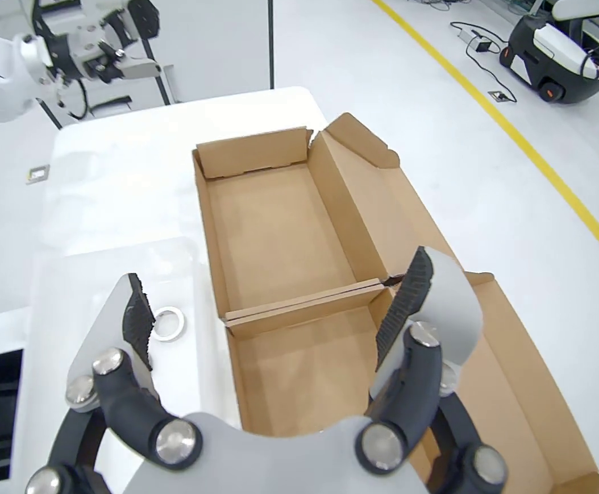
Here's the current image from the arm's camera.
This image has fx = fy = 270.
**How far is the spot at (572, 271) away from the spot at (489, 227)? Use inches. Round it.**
16 inches

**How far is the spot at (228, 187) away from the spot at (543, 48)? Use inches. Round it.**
99 inches

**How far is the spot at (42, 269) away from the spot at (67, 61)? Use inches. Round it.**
11 inches

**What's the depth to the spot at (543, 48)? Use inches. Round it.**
71 inches

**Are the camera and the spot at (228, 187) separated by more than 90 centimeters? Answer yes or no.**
no

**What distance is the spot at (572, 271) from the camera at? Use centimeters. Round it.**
126 centimeters

